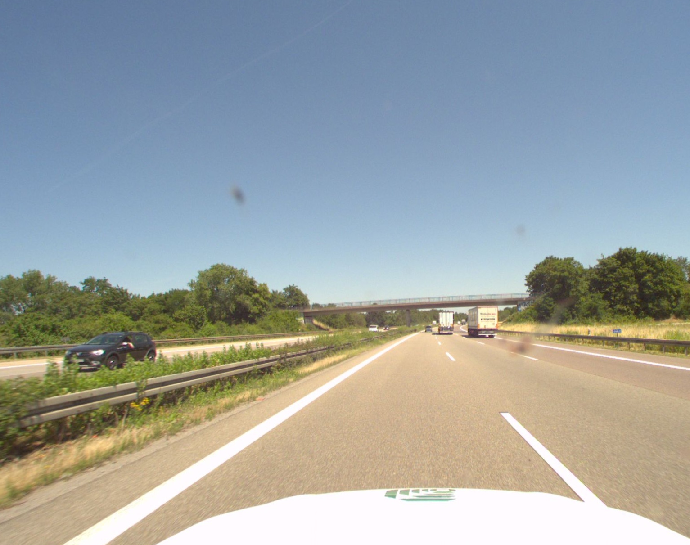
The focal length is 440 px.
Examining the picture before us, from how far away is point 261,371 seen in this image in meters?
14.1

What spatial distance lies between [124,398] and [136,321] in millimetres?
39310

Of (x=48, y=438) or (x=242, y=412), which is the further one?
(x=242, y=412)

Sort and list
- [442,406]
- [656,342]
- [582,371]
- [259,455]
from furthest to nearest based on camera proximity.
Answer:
[656,342]
[582,371]
[442,406]
[259,455]

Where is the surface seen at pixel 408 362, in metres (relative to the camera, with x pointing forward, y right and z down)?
(17.87, 2.72, 3.72)

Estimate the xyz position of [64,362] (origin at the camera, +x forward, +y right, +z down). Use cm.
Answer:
(658, -376, 126)

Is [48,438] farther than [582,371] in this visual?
No

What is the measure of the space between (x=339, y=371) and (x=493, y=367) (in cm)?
559

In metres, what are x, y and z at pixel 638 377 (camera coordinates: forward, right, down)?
(10.91, 8.24, 2.85)

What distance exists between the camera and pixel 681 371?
1205cm

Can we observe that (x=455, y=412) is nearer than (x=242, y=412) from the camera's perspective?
Yes

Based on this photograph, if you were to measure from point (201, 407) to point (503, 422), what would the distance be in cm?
564

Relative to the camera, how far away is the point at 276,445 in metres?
5.62

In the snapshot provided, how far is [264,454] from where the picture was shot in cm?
526

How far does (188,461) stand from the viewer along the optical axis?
5147mm

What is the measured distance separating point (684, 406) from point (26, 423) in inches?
398

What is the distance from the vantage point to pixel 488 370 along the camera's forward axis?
1391 cm

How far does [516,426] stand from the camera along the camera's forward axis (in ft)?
19.6

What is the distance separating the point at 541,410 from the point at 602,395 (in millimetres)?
2306

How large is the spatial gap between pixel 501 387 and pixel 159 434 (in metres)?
7.19

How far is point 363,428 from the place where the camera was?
6.37 m

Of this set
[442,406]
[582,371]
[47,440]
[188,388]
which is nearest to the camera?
[47,440]

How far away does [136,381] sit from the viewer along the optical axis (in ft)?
25.7
